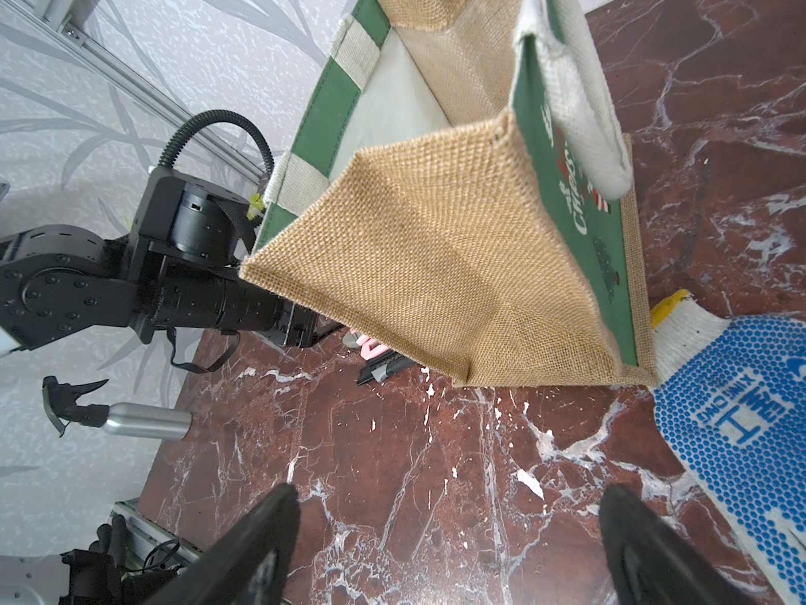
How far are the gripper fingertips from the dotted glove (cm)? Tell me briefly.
Close to 25.3 cm.
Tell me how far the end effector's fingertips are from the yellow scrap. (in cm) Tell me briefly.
Around 26.6 cm, I'd say.
